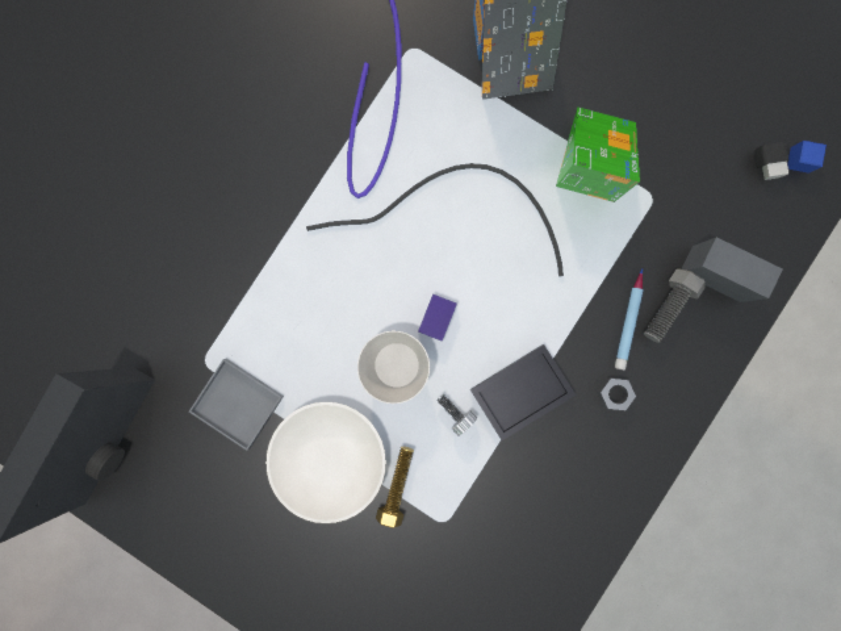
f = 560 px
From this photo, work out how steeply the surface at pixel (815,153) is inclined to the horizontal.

0 deg

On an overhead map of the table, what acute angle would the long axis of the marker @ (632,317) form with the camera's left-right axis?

76 deg

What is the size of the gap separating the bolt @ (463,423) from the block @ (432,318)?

5.6 centimetres

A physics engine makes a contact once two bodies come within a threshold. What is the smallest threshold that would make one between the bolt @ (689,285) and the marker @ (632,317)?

1.0 centimetres

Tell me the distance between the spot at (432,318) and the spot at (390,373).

7.7 centimetres

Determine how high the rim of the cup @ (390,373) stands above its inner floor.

4.9 centimetres

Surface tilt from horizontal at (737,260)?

0 deg

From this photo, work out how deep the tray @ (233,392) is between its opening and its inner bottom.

0.9 centimetres

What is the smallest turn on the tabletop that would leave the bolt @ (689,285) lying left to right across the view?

56 deg

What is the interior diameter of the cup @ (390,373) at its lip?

7.1 centimetres

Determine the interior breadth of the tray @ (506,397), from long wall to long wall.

5.1 centimetres

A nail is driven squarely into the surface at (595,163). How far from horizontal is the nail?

52 deg

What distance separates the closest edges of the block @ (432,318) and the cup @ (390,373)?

1.4 centimetres

